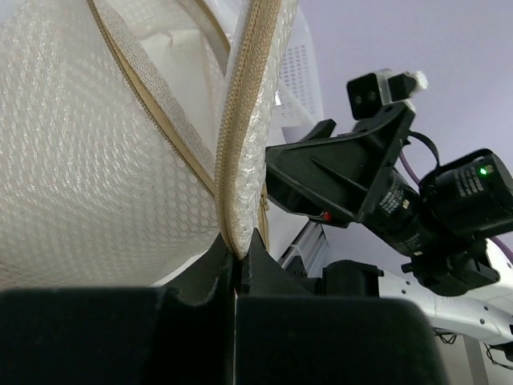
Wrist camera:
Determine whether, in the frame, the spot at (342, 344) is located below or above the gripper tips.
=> below
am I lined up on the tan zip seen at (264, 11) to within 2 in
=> no
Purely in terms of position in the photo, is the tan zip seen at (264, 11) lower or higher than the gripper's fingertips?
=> higher
